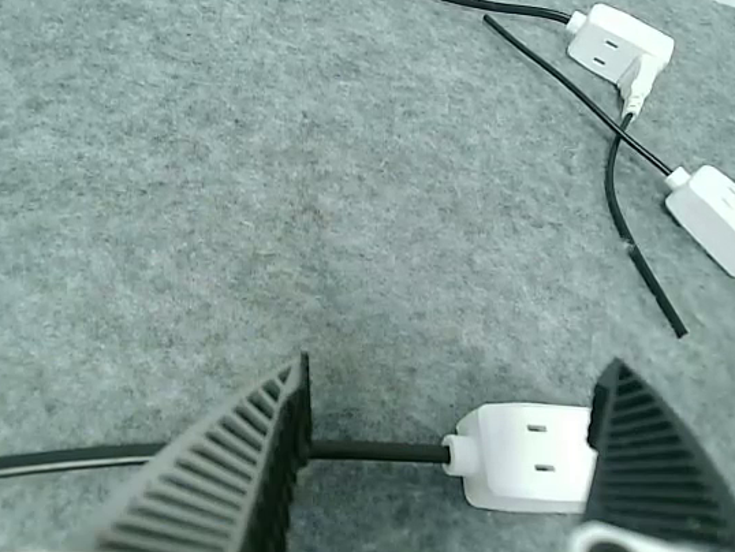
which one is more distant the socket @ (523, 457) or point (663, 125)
point (663, 125)
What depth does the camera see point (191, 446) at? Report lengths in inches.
~3.6 in
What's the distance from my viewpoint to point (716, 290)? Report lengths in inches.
~10.9 in
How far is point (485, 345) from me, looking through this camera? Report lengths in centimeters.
~22.2 cm
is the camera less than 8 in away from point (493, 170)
no
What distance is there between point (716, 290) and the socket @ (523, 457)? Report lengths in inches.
~6.1 in
